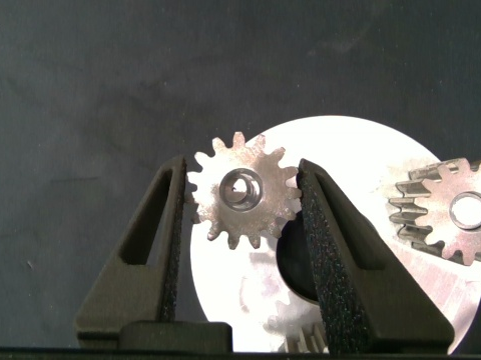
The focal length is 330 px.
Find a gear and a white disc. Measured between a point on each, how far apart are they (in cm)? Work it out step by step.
Gear: at (461, 211), depth ≈ 12.2 cm
White disc: at (368, 154), depth ≈ 15.5 cm
Gap across the image ≈ 3.2 cm
Depth gap = 15.5 - 12.2 = 3.3 cm
Distance = sqrt(gap across the image^2 + depth gap^2) = sqrt(3.2^2 + 3.3^2) = 4.6 cm
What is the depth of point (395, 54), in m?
0.163
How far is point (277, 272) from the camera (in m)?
0.158
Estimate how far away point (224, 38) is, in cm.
17.6
